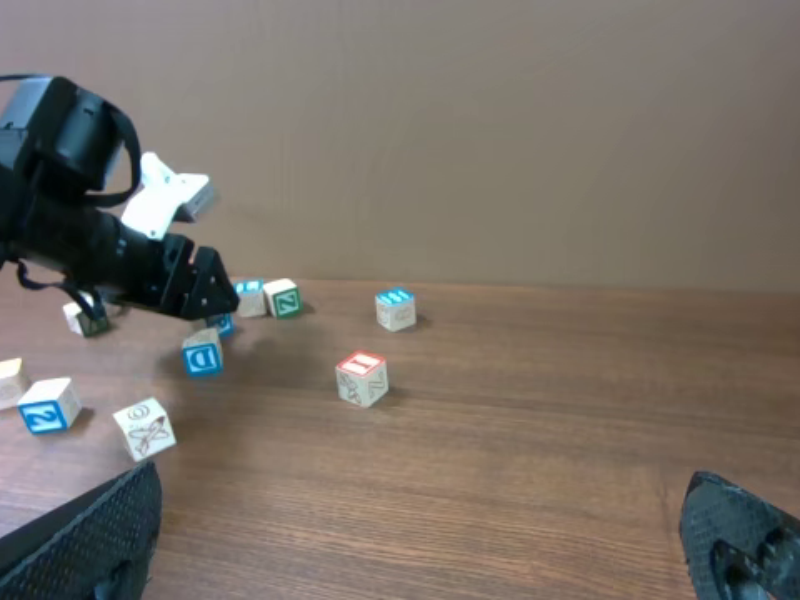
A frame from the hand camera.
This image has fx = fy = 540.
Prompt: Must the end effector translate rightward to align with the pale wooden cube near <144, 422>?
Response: no

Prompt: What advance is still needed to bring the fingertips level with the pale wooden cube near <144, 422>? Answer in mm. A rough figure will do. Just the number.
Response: 233

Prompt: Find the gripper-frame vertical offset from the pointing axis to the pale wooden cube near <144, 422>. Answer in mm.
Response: down by 164

